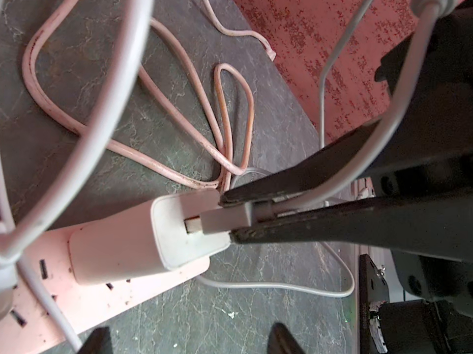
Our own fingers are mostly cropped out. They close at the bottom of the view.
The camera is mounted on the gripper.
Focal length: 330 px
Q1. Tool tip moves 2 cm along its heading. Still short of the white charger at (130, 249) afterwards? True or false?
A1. true

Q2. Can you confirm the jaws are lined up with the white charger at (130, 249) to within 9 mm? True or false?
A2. false

